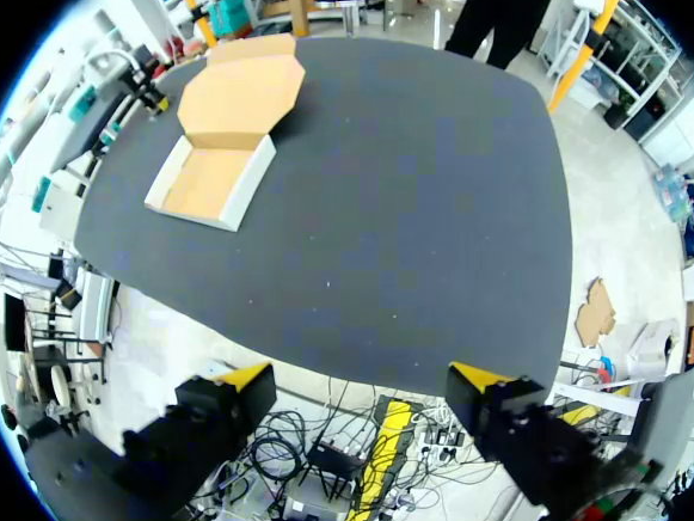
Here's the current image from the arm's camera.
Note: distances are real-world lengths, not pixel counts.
Between pixel (375,84) and pixel (437,377), the distance is 48.6 cm.
Between pixel (214,83) and pixel (558,256), the distance is 61.9 cm.
Between pixel (213,93) and pixel (443,234), the distance is 42.9 cm.
From where the picture was taken, pixel (214,83) is about 30.3 cm away.
Looking through the camera, pixel (497,273) is about 27.9 cm away.
Between pixel (375,84) and pixel (558,256), the one that lies farther from the camera is pixel (375,84).
The extra depth of pixel (443,234) over pixel (437,377) is 4.1 cm.
